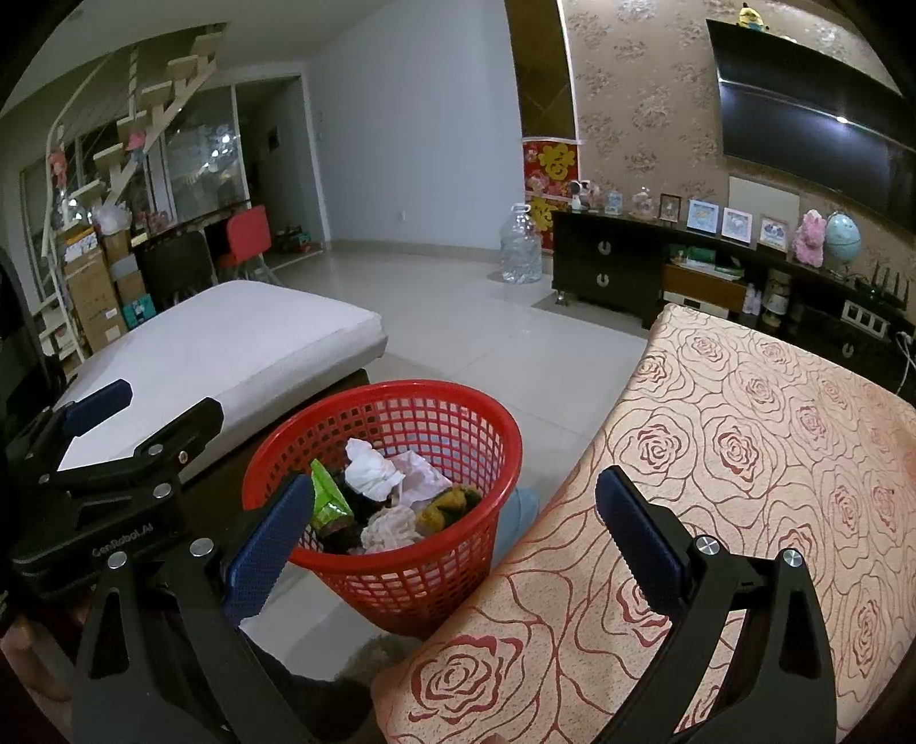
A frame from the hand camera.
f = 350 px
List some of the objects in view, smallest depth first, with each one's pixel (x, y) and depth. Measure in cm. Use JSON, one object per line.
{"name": "green plastic packet", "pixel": [332, 513], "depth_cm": 24.1}
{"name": "white crumpled cloth", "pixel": [393, 528], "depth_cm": 25.1}
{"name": "red plastic laundry basket", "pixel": [462, 431], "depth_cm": 32.1}
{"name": "framed photo", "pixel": [737, 224], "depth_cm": 91.2}
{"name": "framed photo", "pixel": [702, 216], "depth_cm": 100.2}
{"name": "framed photo", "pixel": [670, 205], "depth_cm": 107.9}
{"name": "large clear water bottle", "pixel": [521, 256], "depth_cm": 182.8}
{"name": "red chair", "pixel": [248, 233], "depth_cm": 190.7}

